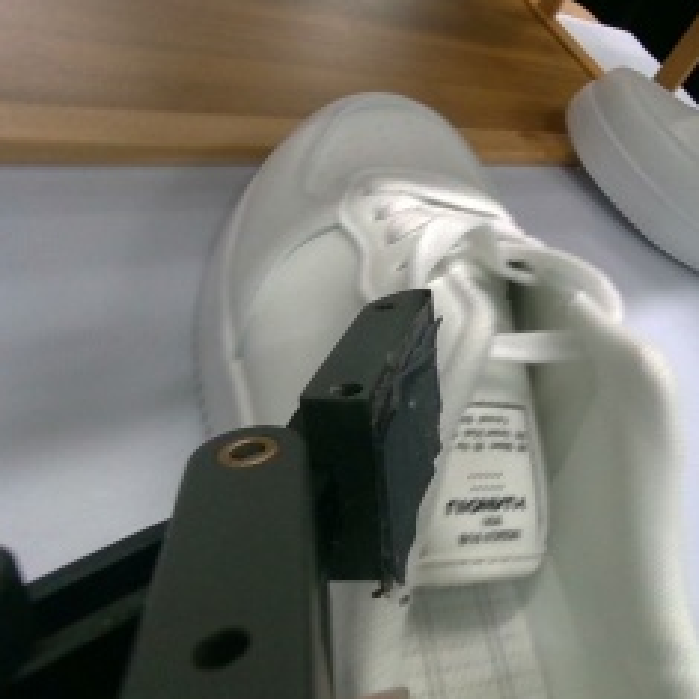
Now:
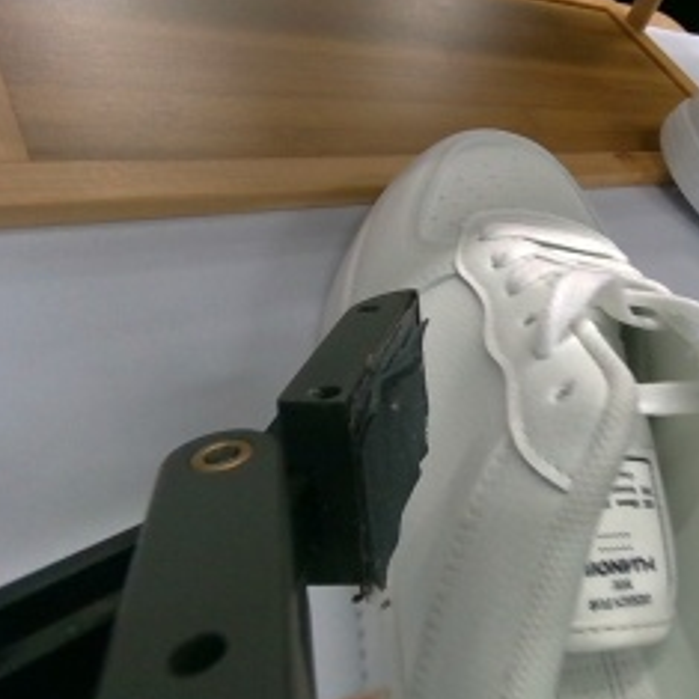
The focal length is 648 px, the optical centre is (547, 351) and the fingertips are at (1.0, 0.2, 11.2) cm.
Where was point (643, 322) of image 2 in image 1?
[521, 276]
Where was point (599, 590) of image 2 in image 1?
[469, 526]
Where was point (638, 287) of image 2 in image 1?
[512, 239]
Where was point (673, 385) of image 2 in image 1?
[544, 334]
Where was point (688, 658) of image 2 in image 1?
[558, 591]
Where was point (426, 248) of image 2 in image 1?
[311, 202]
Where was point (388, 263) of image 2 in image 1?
[272, 217]
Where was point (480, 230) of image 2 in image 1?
[365, 185]
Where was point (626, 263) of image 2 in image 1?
[509, 223]
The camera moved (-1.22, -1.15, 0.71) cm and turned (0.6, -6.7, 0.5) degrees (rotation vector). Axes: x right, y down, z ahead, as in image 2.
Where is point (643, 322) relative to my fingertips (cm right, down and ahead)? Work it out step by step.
In image 1: (521, 276)
Lens distortion: small
Without the rotation = (521, 276) rotated by (-0.6, 6.7, -0.5) degrees = (596, 283)
Shift in x = 596 - 643 = -47 px
Pixels from centre = 596 - 547 = 49 px
Depth = (focal length * move right - pixels from centre * move ahead) / shift = (648 * (-1.22) - 49 * 0.71) / (-47) = (-790.56 - 34.79) / (-47) = -825.35 / (-47) = 17.6 cm
Right of the camera = (x - centre x) * depth / focal length = (643 - 547) * 17.6 / 648 = 2.6 cm
Down from the camera = (y - centre y) * depth / focal length = (322 - 351) * 17.6 / 648 = -0.8 cm
Offset = (right, down, depth) - fingertips = (2.6, -0.8, 17.6) - (1.0, 0.2, 11.2) = (1.6, -1.0, 6.4) cm
Between the fingers? no
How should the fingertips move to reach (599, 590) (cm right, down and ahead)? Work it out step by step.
In image 1: (469, 526)
Lens distortion: small
Without the rotation = (469, 526) rotated by (-0.6, 6.7, -0.5) degrees = (547, 532)
Shift in y = 532 - 590 = -58 px
Pixels from centre = 532 - 351 = 181 px
Depth = (focal length * move down - pixels from centre * move ahead) / shift = (648 * (-1.15) - 181 * 0.71) / (-58) = (-745.2 - 128.51) / (-58) = -873.71 / (-58) = 15.1 cm
Right of the camera = (x - centre x) * depth / focal length = (599 - 547) * 15.1 / 648 = 1.2 cm
Down from the camera = (y - centre y) * depth / focal length = (590 - 351) * 15.1 / 648 = 5.6 cm
Offset = (right, down, depth) - fingertips = (1.2, 5.6, 15.1) - (1.0, 0.2, 11.2) = (0.2, 5.4, 3.9) cm
Between the fingers? no
